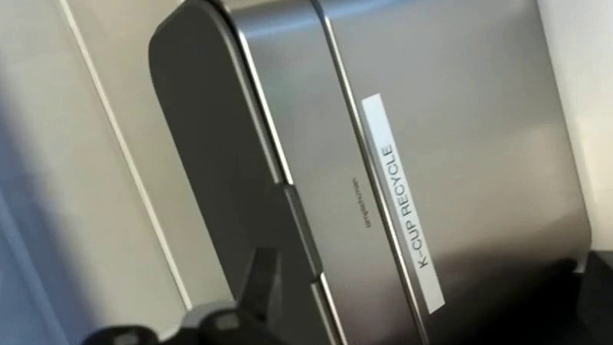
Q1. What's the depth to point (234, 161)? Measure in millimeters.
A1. Somewhere near 290 mm.

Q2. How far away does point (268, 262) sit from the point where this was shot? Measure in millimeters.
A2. I'd say 145 mm.

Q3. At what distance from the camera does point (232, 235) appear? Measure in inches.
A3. Looks like 12.9 in.

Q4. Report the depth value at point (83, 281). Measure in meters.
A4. I'd estimate 0.465 m.

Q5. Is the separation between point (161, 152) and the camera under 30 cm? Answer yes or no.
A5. no

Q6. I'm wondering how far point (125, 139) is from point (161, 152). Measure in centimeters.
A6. roughly 3.2 cm

